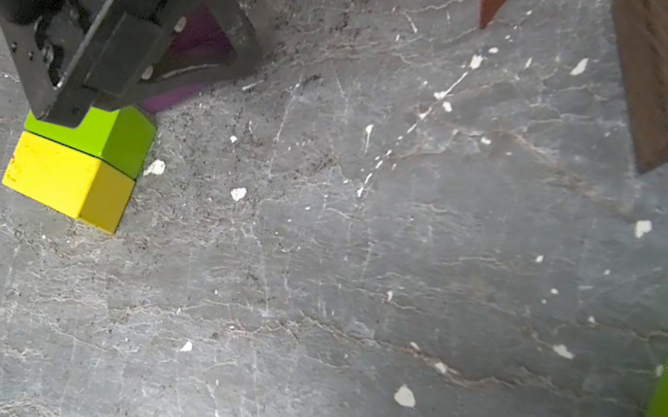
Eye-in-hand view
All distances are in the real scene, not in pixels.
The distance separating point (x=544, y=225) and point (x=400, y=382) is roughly 7.6 cm.
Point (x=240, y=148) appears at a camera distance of 24.4 cm.
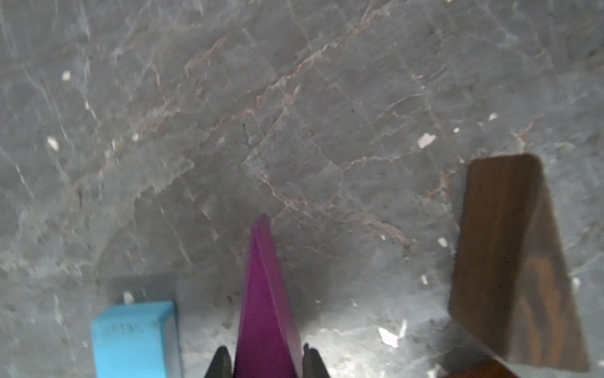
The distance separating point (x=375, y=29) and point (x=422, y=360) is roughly 12.6 cm.
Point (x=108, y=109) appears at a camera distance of 11.0 cm.
